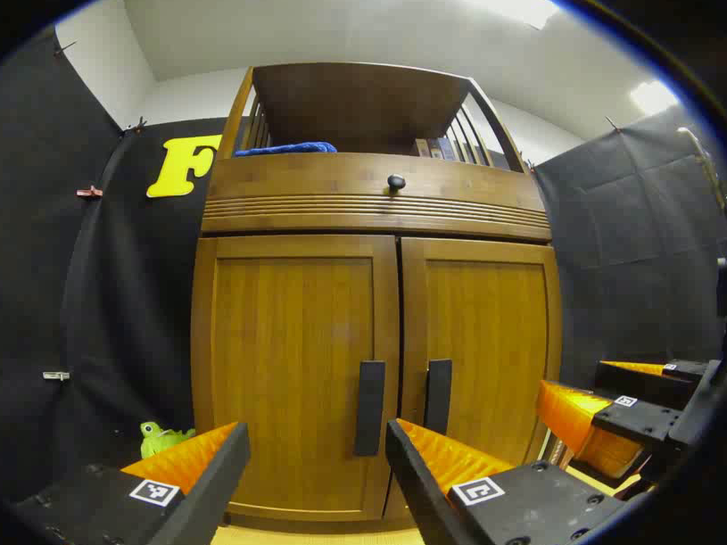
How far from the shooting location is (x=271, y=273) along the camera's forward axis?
367 millimetres

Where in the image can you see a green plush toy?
(161, 436)

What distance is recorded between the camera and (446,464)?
0.088 m

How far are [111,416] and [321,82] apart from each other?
1.354 metres

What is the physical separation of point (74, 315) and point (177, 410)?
510mm

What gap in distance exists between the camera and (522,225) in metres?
0.426

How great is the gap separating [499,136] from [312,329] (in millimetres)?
608

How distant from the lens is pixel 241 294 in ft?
1.162

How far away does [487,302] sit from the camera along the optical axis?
0.398m

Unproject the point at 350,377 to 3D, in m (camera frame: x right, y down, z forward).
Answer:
(-0.014, 0.157, 0.353)

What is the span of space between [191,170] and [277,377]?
2.978ft

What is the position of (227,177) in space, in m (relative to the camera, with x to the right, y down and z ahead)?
(-0.208, -0.178, 0.394)

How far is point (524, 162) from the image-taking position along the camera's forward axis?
0.472m

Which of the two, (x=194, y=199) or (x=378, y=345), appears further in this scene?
(x=194, y=199)

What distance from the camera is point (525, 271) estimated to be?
419 mm

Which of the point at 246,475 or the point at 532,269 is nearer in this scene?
the point at 246,475

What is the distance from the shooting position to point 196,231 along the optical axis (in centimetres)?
79.4

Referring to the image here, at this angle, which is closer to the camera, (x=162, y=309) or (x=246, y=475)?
(x=246, y=475)

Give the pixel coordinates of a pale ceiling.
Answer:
(317,20)
